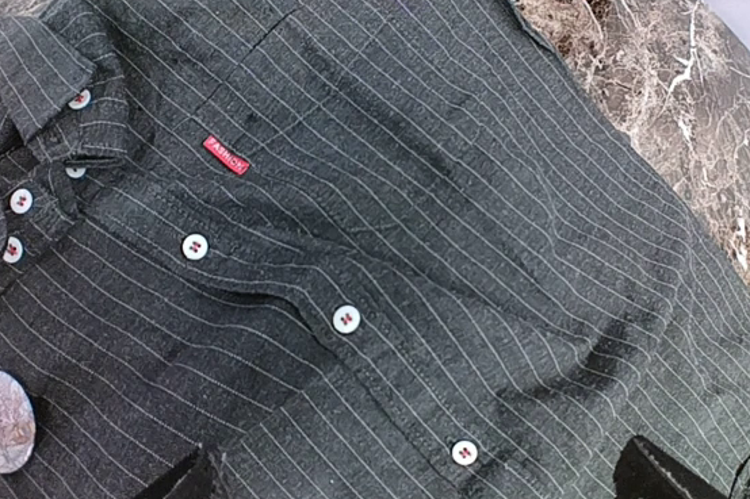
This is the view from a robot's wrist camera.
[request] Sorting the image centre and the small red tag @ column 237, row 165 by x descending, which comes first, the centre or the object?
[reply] The centre.
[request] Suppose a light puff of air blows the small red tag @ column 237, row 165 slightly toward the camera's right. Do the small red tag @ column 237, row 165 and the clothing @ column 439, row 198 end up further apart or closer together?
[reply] Closer together.
